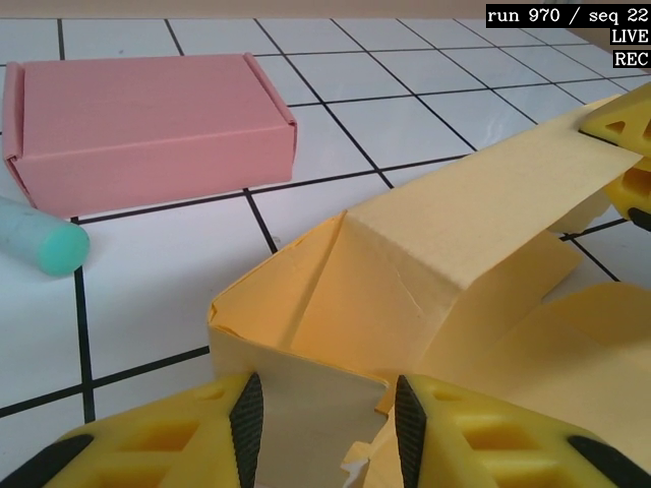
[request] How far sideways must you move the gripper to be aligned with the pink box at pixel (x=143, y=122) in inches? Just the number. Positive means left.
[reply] +4.1
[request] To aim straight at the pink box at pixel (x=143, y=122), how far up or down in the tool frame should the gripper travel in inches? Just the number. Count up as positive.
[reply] +1.4
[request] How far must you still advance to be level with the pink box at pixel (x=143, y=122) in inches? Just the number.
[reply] 6.5
